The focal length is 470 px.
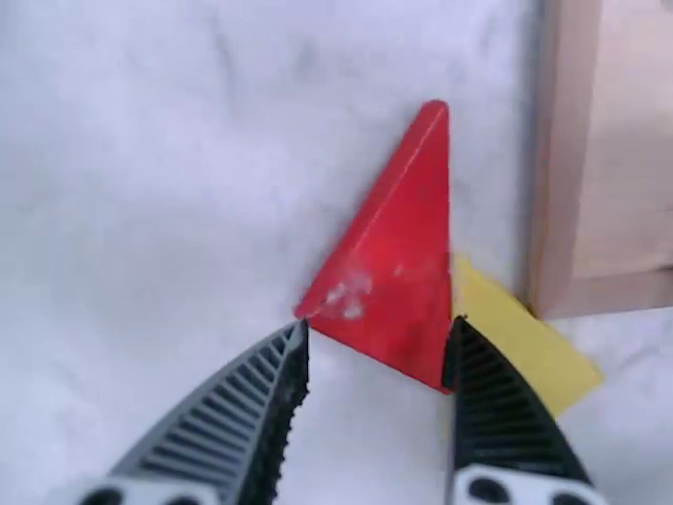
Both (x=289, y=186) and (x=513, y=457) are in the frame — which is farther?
(x=289, y=186)

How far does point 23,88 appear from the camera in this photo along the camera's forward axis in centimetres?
13.0

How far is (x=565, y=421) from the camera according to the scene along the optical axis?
174mm

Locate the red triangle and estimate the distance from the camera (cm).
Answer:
(394,263), 13.5 cm

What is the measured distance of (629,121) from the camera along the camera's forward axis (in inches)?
5.12

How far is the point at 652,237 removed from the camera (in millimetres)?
143

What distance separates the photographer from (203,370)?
166mm

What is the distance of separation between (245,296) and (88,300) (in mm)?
51

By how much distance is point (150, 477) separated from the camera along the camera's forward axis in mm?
80

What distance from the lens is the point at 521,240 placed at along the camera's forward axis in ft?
0.48

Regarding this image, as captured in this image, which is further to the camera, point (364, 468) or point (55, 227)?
point (364, 468)

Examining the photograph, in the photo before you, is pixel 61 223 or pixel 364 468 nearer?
pixel 61 223

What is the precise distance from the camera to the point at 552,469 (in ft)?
0.26

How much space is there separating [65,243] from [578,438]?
19.0cm

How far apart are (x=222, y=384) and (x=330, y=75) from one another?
8.3 cm

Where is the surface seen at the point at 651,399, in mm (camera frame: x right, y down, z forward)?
(112, 52, 169)

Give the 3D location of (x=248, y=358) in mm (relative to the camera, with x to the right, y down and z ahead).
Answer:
(-20, 23, 107)
